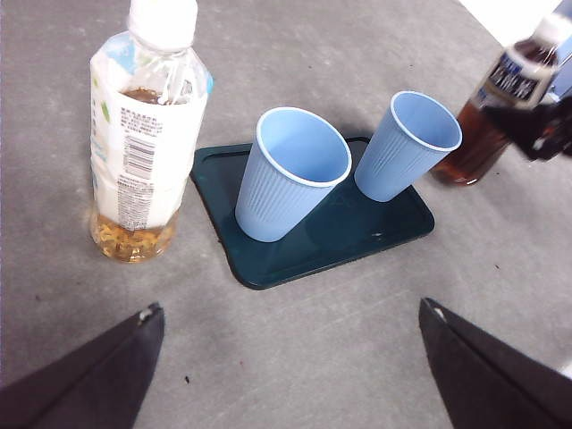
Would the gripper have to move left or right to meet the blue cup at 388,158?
right

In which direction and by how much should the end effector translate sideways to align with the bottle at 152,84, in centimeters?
left: 7.2

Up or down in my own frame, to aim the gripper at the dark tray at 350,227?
down

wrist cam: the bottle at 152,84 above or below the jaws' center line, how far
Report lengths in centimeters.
up: 6.1

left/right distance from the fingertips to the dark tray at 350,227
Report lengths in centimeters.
right: 6.2

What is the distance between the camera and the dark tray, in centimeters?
43.9

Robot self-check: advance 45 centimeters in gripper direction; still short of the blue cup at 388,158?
No

